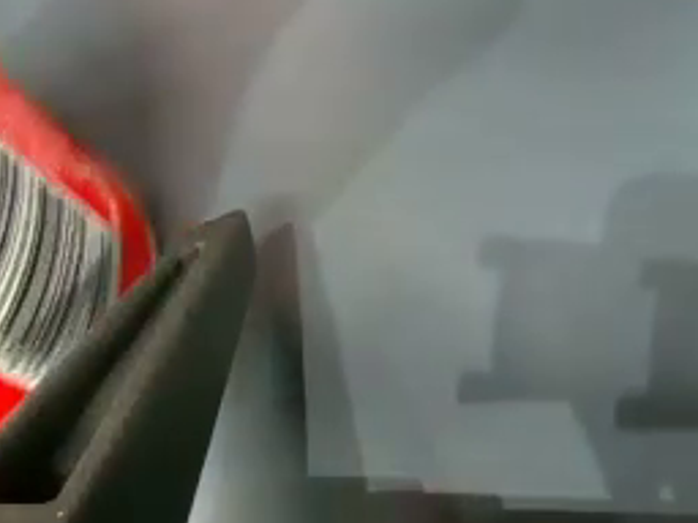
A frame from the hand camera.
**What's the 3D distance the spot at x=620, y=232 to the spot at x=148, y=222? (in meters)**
Estimated: 0.075m.

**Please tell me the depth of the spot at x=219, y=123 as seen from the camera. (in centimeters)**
It's 15.4cm away.

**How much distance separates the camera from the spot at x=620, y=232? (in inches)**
Estimated at 5.1in.

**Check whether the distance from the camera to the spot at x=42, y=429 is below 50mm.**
No

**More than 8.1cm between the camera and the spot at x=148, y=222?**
Yes

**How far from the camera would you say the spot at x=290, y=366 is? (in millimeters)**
It's about 135mm away.

